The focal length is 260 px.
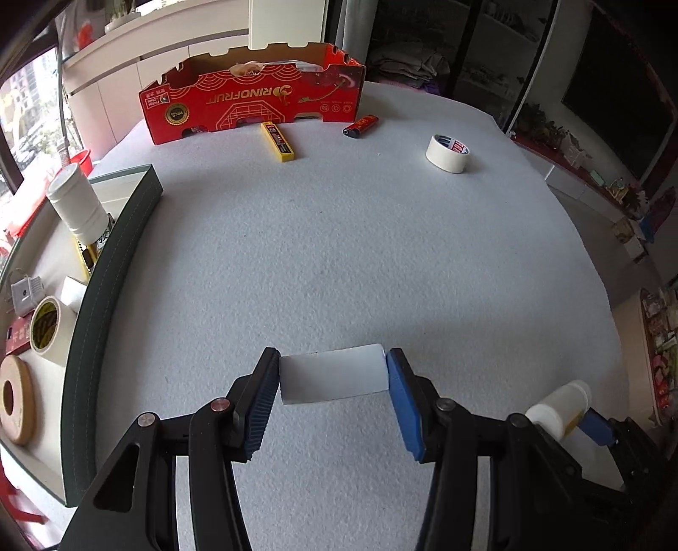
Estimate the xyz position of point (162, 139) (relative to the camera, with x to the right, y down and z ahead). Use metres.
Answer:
(-0.233, -0.206, 0.257)

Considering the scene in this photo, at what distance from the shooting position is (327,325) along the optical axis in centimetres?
16.3

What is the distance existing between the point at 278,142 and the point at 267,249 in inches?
5.82

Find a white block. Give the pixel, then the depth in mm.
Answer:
[333,379], 109 mm

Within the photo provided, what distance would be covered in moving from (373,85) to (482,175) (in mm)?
326

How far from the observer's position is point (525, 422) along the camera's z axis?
57 mm

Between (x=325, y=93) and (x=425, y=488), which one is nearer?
(x=425, y=488)

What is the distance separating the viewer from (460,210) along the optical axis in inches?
9.33

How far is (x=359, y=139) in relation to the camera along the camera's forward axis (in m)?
0.28

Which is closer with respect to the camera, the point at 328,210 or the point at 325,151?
the point at 328,210

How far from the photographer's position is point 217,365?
5.61 inches

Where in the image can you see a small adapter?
(26, 293)

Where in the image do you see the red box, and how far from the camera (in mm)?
(254, 104), 258 mm

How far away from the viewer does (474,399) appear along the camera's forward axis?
5.73 inches

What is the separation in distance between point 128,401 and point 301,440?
0.12m

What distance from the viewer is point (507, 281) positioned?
0.20 meters

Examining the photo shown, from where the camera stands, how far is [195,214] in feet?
0.66

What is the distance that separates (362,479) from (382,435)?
29mm

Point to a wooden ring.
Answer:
(14, 398)

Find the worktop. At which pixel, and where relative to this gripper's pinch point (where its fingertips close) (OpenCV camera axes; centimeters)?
[339,237], offset (0.5, -7.4, 6.9)

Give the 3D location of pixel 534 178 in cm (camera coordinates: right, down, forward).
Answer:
(35.7, -19.6, 32.6)

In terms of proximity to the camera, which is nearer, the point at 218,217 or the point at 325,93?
the point at 218,217

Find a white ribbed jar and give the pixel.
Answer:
(78, 203)
